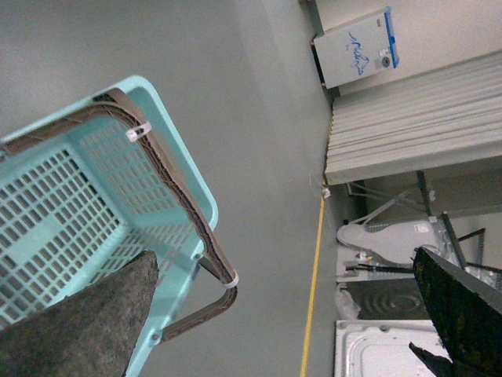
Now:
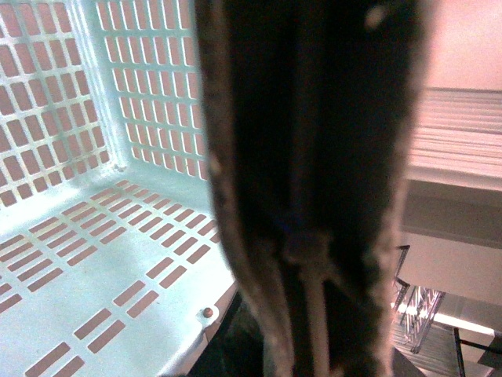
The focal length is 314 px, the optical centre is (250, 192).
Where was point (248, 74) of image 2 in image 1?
moved
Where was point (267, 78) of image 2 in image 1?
moved
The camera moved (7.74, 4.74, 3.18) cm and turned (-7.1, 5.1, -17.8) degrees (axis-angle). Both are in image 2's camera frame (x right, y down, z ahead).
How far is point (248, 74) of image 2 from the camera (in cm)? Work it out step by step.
Match in image 1: it moved, so can't triangulate
Estimated depth ~ 6.2 cm
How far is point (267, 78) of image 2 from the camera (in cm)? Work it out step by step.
Match in image 1: it moved, so can't triangulate
Estimated depth ~ 6.2 cm
